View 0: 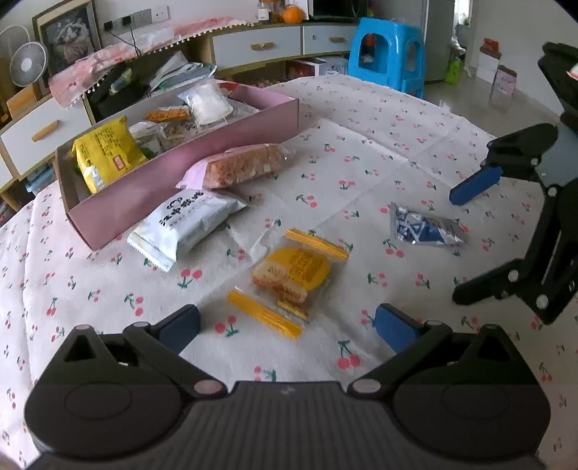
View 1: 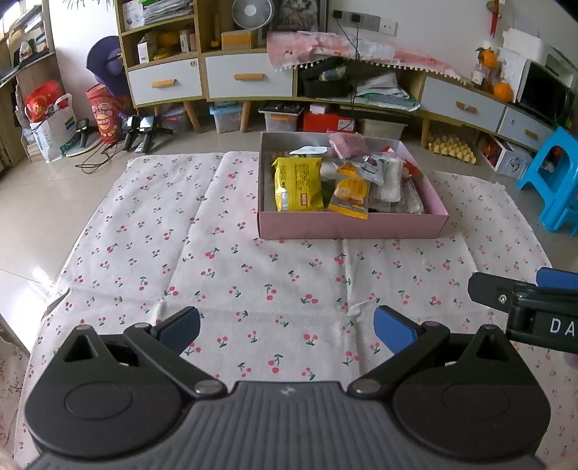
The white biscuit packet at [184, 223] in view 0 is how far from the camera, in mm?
174 mm
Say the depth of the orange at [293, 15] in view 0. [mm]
910 mm
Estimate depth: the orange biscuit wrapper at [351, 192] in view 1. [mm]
305 mm
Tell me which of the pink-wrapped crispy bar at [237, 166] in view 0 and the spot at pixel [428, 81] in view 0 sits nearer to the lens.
the pink-wrapped crispy bar at [237, 166] in view 0
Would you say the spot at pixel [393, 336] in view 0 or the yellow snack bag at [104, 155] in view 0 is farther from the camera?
the yellow snack bag at [104, 155] in view 0
